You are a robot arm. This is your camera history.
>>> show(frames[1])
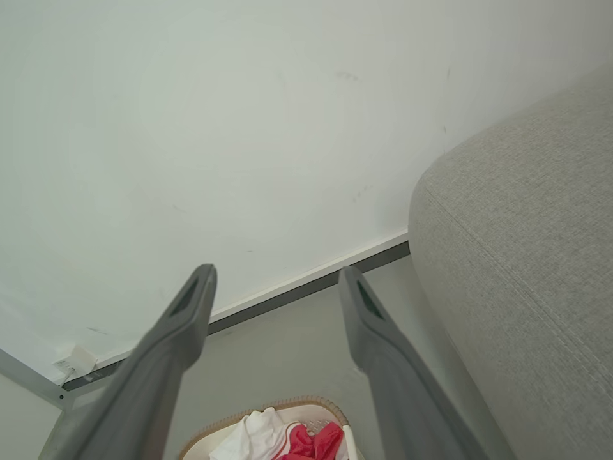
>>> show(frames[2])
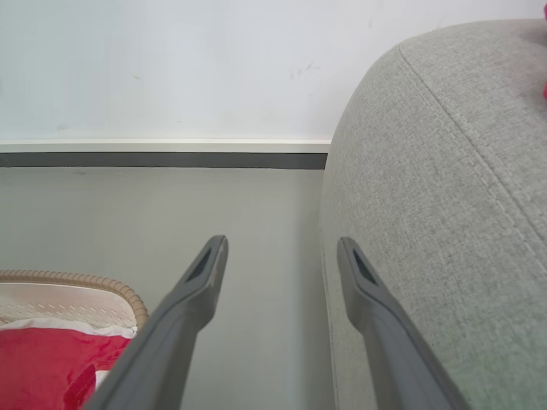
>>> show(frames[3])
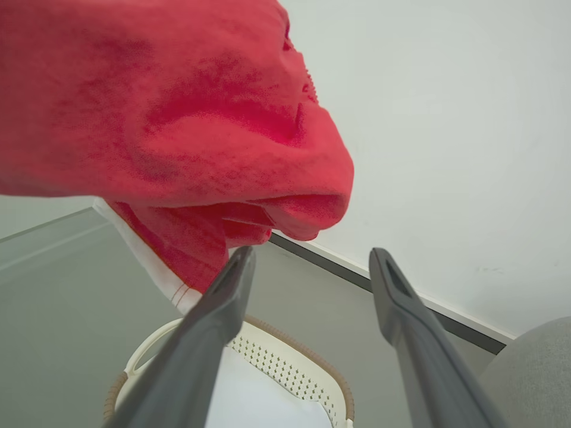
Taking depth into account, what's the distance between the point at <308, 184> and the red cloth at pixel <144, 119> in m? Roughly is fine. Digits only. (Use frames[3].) 0.06
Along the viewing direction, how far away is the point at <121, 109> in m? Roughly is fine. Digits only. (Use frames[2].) 0.56
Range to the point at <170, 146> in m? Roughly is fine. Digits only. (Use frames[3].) 0.09
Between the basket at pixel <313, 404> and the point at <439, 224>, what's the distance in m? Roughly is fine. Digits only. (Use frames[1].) 0.30
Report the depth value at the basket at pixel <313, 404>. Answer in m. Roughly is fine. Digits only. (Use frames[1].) 0.43
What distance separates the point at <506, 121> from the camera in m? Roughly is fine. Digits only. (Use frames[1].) 0.39
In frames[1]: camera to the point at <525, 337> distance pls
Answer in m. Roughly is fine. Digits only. 0.23
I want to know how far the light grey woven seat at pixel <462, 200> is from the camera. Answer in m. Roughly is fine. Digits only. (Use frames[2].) 0.11
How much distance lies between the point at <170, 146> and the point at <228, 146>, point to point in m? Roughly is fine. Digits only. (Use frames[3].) 0.02
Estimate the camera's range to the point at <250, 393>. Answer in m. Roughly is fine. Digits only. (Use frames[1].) 0.67
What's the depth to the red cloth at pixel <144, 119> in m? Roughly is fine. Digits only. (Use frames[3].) 0.09
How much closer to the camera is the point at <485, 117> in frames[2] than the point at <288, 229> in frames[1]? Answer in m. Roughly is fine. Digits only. 0.60
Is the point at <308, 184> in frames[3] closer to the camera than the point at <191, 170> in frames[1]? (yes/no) yes
